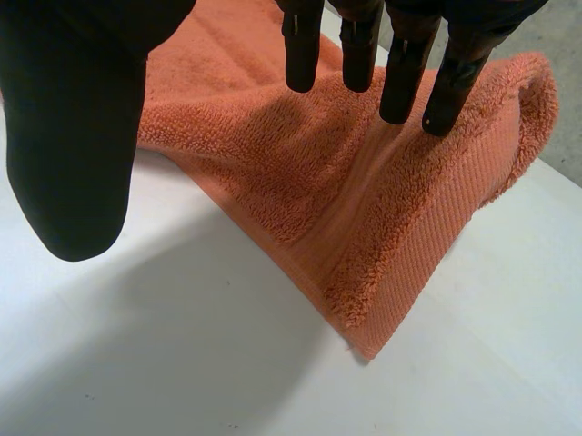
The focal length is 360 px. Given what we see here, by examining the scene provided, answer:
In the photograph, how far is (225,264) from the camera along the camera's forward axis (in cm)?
17.1

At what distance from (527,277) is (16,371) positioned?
325 millimetres

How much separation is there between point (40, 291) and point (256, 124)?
0.395 ft

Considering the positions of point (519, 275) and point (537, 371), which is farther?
point (519, 275)

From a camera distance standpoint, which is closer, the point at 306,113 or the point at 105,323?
the point at 105,323

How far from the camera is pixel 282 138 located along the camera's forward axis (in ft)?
0.616

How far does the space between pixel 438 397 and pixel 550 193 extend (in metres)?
0.441

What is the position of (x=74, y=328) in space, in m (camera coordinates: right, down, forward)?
(-0.079, 0.042, 0.131)

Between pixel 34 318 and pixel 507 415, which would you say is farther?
pixel 507 415

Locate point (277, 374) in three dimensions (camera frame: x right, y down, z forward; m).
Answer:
(-0.004, 0.066, 0.148)

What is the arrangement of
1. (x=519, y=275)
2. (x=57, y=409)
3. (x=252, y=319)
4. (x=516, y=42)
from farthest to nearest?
(x=516, y=42), (x=519, y=275), (x=252, y=319), (x=57, y=409)

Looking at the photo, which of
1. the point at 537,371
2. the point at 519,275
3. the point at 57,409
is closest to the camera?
the point at 57,409

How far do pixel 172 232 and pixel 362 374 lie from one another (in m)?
0.110

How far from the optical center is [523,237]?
1.086 feet

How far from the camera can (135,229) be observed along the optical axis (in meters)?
0.165

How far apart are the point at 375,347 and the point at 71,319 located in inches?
4.93

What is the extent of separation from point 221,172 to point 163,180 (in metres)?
0.031

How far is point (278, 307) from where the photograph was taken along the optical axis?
0.547ft

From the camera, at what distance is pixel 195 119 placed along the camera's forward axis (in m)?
0.184

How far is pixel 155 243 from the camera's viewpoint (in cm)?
16.4

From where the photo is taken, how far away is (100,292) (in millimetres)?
141

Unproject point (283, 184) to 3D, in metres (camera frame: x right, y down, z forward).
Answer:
(-0.002, -0.016, 0.191)

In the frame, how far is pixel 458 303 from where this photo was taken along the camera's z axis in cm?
22.3
